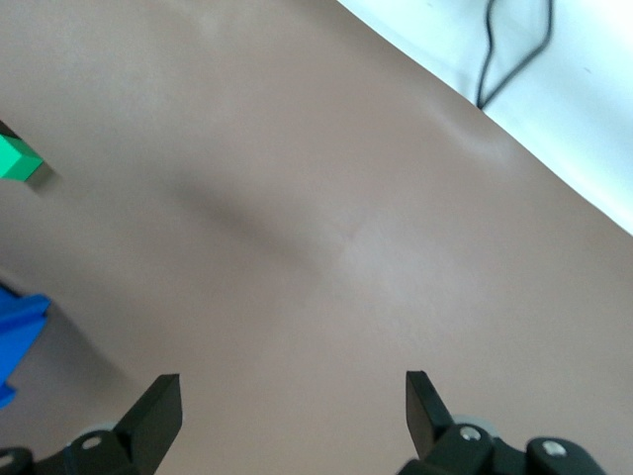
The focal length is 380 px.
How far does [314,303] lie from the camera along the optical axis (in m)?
0.469

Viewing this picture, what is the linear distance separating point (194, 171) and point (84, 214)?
5.66 inches

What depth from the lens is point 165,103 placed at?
458 mm

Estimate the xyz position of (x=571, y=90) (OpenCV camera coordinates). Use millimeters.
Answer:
(308, -181, 463)

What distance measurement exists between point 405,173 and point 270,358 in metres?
0.280

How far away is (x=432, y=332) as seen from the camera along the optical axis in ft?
1.550

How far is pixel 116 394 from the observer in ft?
1.535

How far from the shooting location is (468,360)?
474 mm

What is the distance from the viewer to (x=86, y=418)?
0.468 metres

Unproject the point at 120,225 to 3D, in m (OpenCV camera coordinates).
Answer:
(-0.242, -0.017, 0.462)

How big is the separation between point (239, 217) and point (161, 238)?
0.324ft

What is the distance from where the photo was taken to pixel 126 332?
46.6cm

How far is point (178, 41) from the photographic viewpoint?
456mm

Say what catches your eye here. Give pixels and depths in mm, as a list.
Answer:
- green cube (18, 160): 425 mm

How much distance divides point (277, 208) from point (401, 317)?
0.202 m
